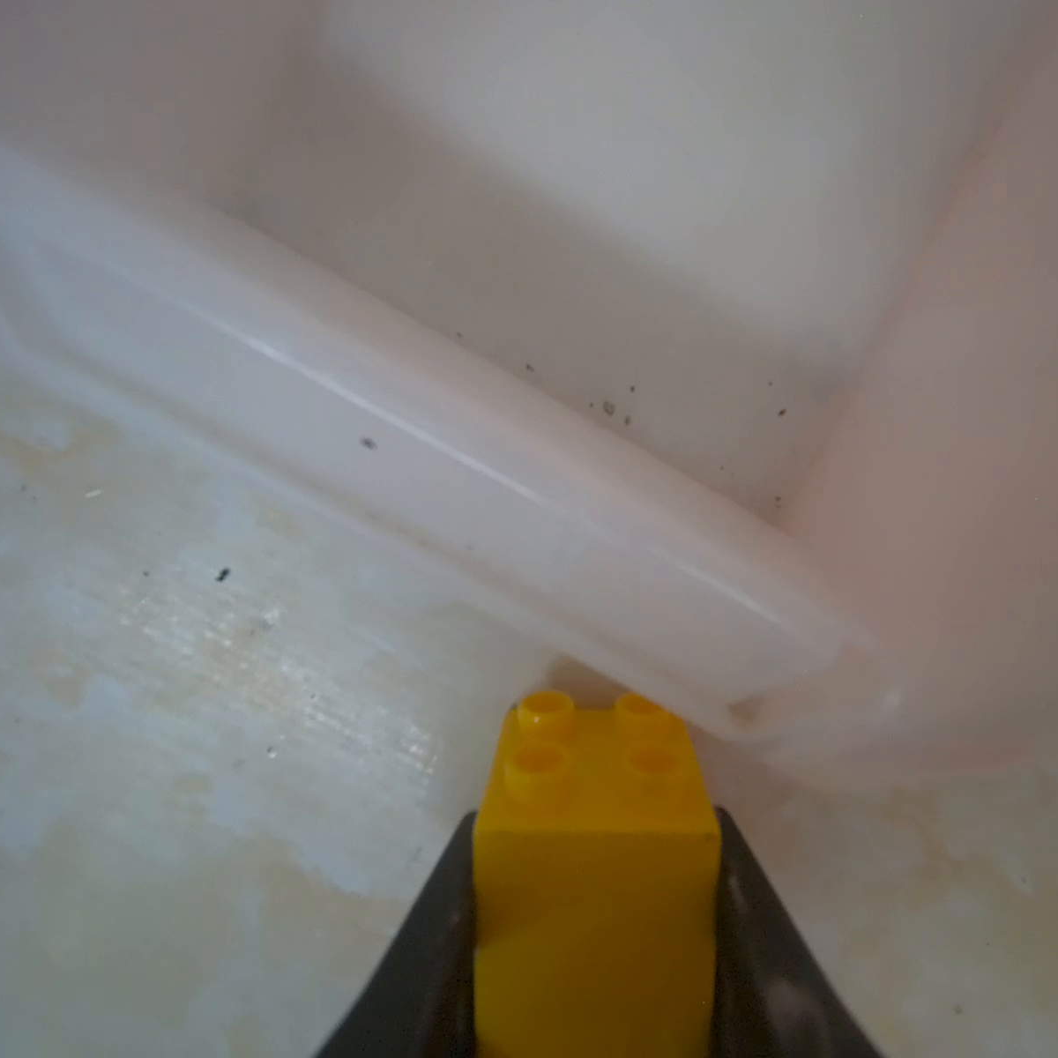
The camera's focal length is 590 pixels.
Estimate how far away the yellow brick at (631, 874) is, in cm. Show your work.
True size ≈ 3.0 cm
Endpoints: (474, 874), (717, 874)
Size in pixels = 717 − 474 = 243 px
Depth = focal length × true size / size in pixels = 590 × 3.0 / 243 = 7.3 cm
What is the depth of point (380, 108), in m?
0.09
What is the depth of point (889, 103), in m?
0.09
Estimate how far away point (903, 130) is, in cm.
9.4
